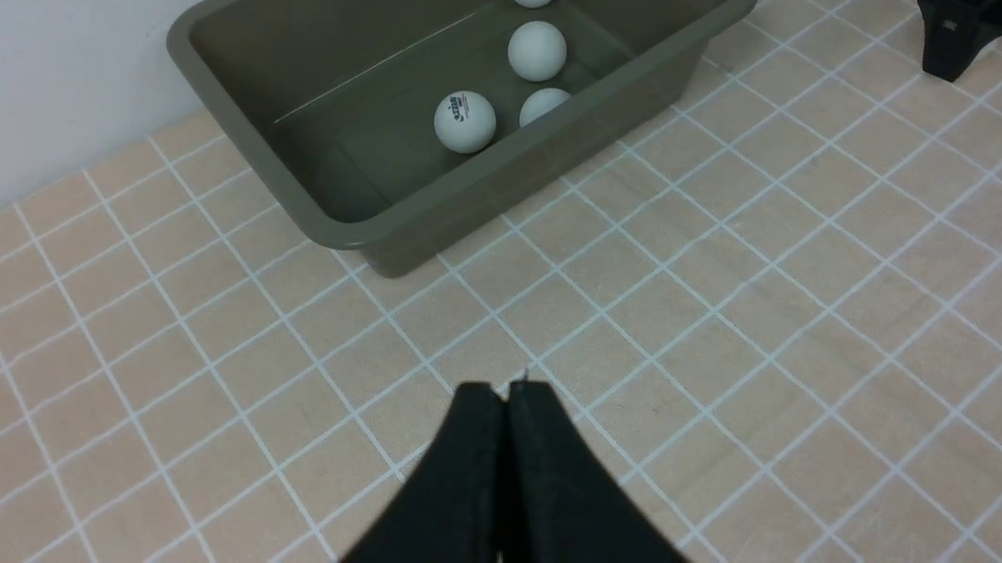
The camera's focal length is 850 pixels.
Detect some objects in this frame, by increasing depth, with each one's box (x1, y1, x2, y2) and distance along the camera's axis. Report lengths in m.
white ball: [434, 91, 497, 154], 0.531 m
white ball: [519, 88, 571, 127], 0.540 m
white ball: [508, 21, 567, 82], 0.570 m

